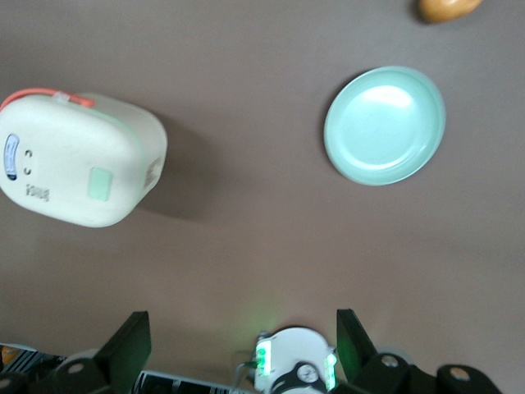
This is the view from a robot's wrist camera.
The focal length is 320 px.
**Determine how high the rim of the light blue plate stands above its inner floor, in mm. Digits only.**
15

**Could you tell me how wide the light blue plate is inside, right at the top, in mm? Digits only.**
187

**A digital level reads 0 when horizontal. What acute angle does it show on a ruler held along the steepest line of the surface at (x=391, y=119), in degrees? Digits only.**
0

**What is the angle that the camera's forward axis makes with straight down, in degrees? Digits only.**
21

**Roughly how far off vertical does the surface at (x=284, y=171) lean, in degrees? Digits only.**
90

